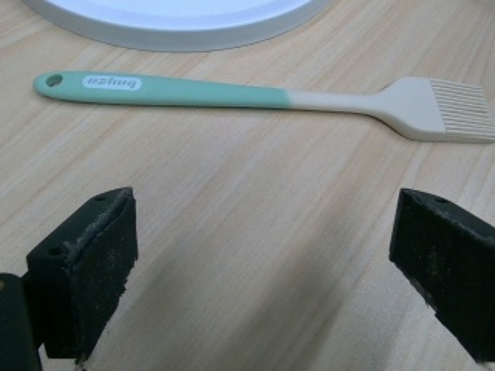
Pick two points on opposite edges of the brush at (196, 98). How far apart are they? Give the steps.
Actual size ≈ 20.0 cm
Edges: (37, 91), (488, 112)
Apparent size = sqrt((488 - 37)^2 + (112 - 91)^2) = 451 px
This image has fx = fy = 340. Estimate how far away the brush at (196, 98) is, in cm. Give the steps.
Distance from the camera = focal length * actual size / apparent size = 340 * 20.0 / 451 = 15.1 cm
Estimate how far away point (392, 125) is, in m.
0.15
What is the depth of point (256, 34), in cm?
16.4
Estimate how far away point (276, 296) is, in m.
0.12
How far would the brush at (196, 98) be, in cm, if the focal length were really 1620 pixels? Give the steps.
Distance from the camera = focal length * actual size / apparent size = 1620 * 20.0 / 451 = 71.8 cm
